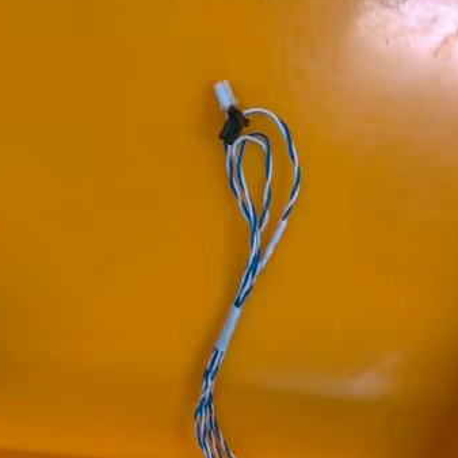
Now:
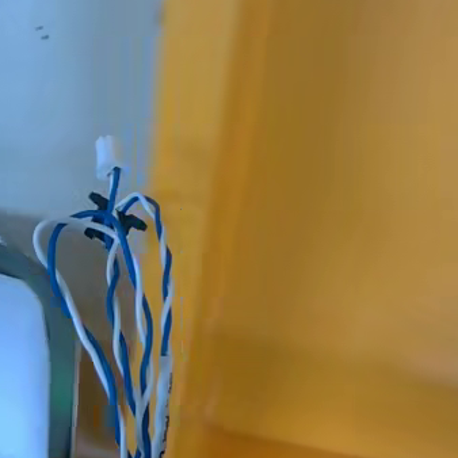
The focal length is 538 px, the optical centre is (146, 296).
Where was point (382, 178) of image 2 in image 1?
out of view
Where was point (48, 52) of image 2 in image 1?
out of view
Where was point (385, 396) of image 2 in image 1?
out of view
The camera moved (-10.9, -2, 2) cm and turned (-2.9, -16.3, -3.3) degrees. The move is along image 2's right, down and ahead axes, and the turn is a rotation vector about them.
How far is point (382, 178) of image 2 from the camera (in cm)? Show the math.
In image 1: out of view, so can't triangulate
Estimated depth ≈ 18.1 cm
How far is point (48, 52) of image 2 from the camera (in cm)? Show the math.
In image 1: out of view, so can't triangulate
Estimated depth ≈ 18.7 cm
